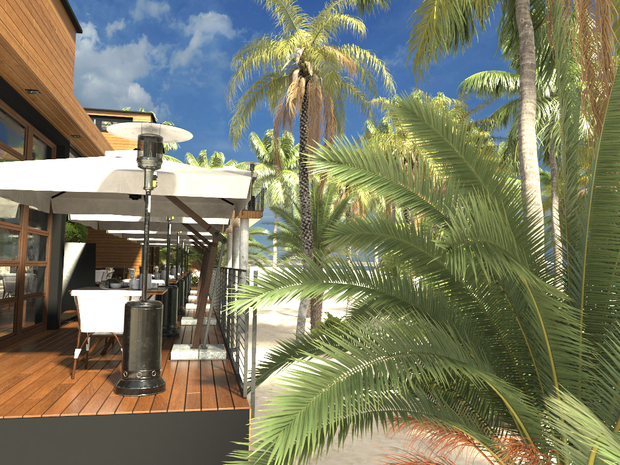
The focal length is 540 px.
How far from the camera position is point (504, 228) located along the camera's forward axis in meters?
2.90

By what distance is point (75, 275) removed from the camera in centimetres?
968

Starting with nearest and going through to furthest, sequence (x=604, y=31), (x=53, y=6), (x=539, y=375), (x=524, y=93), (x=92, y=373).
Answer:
1. (x=539, y=375)
2. (x=92, y=373)
3. (x=604, y=31)
4. (x=53, y=6)
5. (x=524, y=93)

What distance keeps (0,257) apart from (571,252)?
598 cm

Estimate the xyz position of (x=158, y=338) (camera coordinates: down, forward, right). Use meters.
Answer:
(0.95, 4.35, -1.23)

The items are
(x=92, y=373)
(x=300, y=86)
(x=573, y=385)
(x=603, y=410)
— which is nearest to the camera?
(x=603, y=410)

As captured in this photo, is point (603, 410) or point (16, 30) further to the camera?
point (16, 30)

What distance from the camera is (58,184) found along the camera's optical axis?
478 cm

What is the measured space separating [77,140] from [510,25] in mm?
10686

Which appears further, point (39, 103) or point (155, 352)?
point (39, 103)

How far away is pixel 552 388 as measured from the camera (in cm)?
375

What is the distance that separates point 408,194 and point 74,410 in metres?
2.79

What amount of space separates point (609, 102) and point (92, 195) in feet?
19.8

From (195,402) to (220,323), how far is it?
206 inches

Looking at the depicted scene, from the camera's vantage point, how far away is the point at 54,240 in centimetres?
828

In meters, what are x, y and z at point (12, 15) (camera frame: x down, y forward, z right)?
(-1.88, 4.89, -2.71)

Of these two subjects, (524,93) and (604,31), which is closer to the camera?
(604,31)

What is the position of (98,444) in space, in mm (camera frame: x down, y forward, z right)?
(1530, 3693, -1456)

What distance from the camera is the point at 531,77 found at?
11.2 meters

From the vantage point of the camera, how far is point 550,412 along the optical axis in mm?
3947

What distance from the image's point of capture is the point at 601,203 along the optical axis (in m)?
3.35

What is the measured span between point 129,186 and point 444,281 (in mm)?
2955

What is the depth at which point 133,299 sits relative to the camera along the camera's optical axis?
4978 mm
